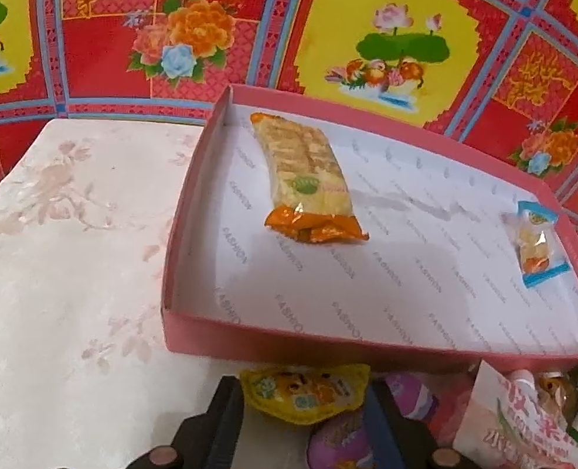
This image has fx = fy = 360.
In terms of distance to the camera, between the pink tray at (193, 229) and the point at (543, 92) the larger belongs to the point at (543, 92).
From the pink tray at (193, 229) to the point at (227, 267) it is 1 inch.
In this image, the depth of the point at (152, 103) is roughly 9 inches.
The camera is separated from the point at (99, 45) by 7 inches.
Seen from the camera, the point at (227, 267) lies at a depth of 6 inches.
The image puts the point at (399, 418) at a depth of 3 inches.
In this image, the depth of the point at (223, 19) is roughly 7 inches.
